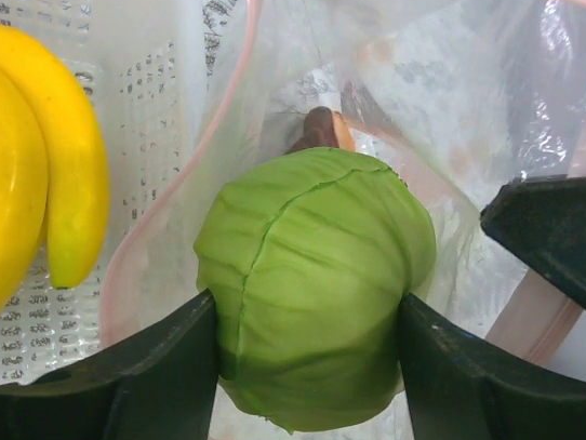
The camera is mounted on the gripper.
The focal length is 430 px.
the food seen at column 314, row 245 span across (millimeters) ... 64
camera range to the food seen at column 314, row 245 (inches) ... 4.8
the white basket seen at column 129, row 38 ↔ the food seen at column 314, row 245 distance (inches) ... 8.9
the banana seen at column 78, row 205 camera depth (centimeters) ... 23.8
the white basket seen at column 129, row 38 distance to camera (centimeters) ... 26.3
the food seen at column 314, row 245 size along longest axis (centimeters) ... 9.0
